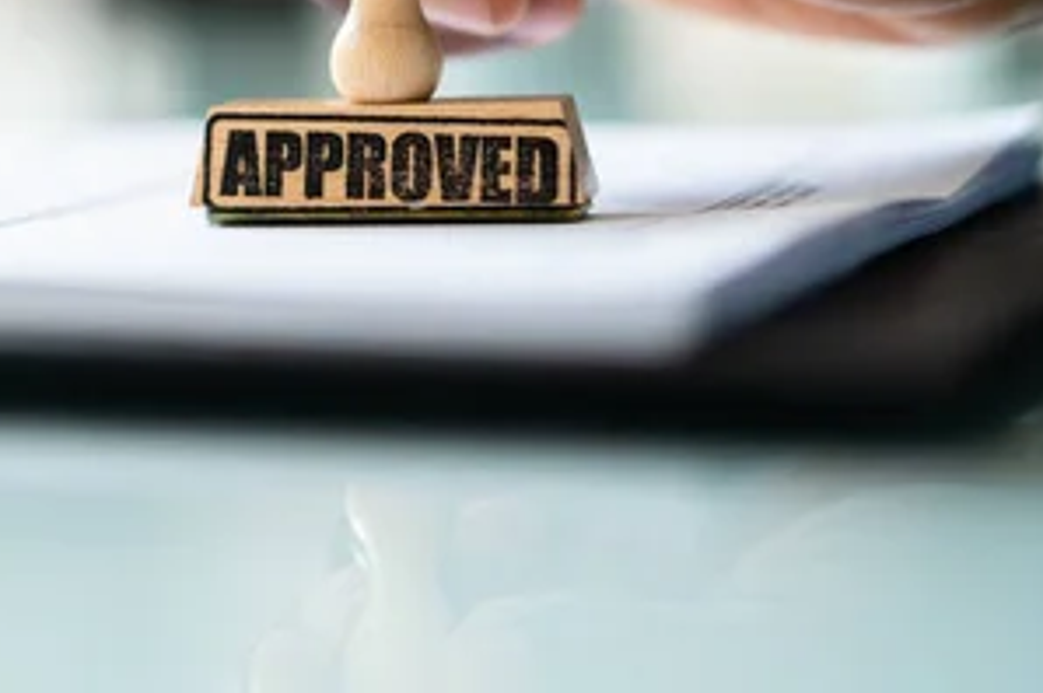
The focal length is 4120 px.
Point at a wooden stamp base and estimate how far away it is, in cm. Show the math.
Position in the image: (393, 162)
Edge pixels: (201, 166), (589, 159)
Apparent size = √((589 − 201)² + (166 − 159)²) = 388 px
Physical size ≈ 5.5 cm
Depth = focal length × physical size ÷ apparent size = 4120 × 5.5 ÷ 388 = 58.4 cm
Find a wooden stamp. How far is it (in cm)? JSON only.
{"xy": [386, 47], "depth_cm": 60.3}
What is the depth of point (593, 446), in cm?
48.1
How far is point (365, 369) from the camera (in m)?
0.488
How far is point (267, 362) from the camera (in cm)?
49.2
